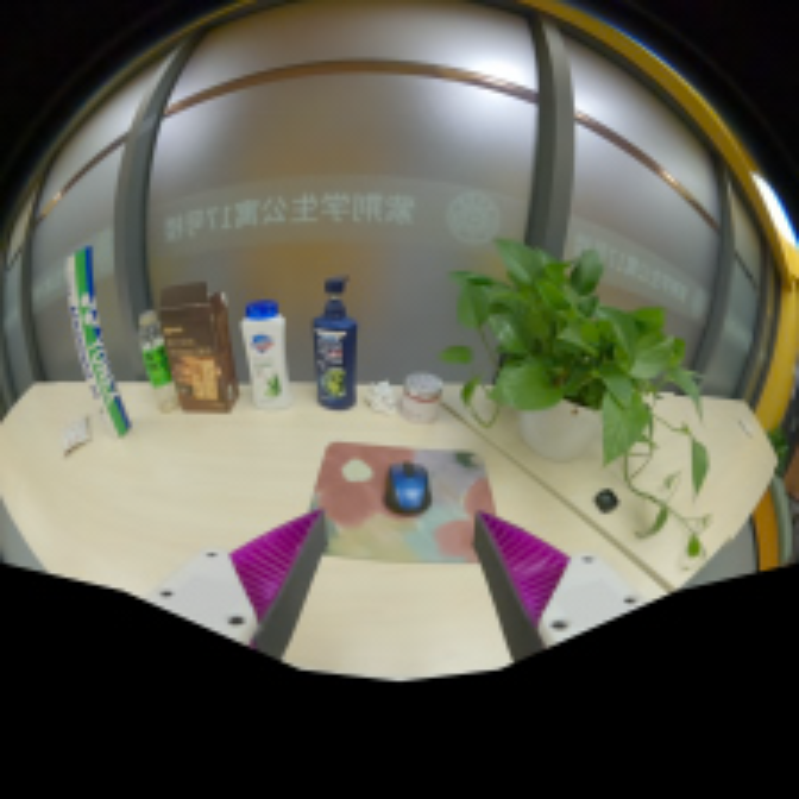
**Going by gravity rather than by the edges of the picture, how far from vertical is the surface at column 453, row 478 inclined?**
90 deg.

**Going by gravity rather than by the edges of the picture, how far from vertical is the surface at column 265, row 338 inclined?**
1 deg.

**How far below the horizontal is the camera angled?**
34 deg.

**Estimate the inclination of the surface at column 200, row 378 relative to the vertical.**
0 deg.

